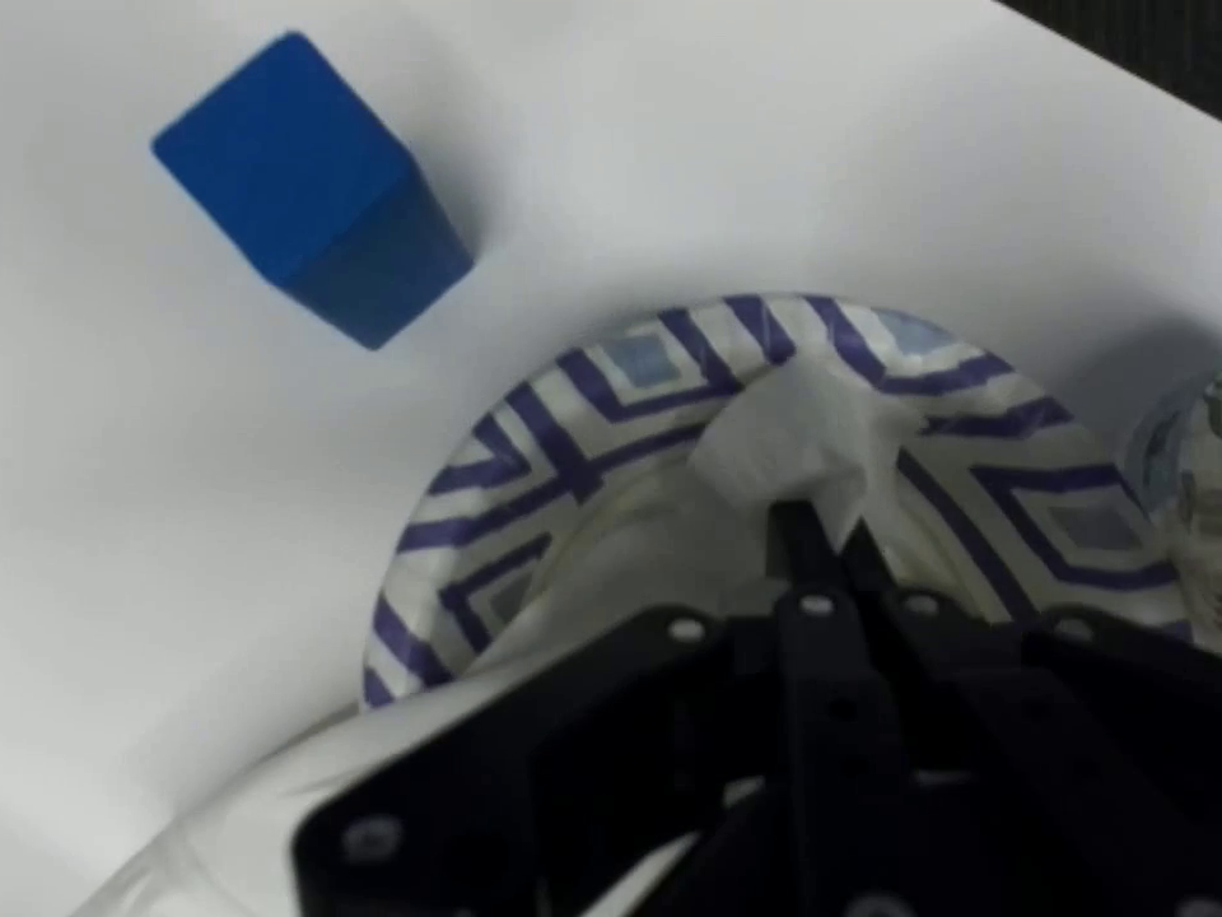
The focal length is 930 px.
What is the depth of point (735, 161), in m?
0.21
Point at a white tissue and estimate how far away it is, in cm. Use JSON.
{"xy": [792, 432], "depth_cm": 17.7}
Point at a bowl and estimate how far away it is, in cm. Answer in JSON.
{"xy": [505, 471], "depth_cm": 18.8}
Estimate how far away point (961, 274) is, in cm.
21.4
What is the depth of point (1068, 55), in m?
0.22
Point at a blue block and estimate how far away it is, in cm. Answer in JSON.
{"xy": [316, 180], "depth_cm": 14.4}
